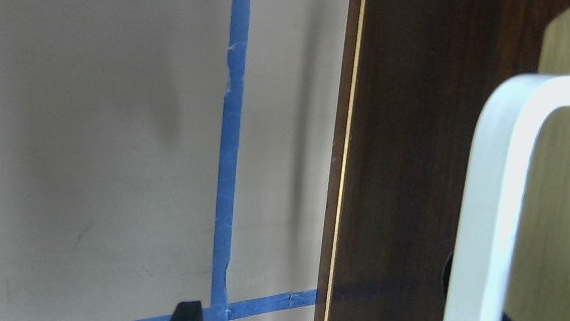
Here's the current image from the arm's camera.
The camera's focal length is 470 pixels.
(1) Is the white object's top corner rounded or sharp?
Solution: Rounded
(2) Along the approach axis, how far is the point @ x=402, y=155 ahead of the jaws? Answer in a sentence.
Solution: In the pointing direction, the distance still to close between the jaws and the point @ x=402, y=155 is 6.8 centimetres.
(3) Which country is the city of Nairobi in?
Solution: Nairobi is in Kenya.
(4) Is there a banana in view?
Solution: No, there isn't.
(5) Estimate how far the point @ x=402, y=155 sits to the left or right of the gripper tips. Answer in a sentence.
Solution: I need to move sideways to line up with the point @ x=402, y=155, and the move is 3.9 centimetres to the right.
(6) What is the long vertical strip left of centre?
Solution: Blue tape
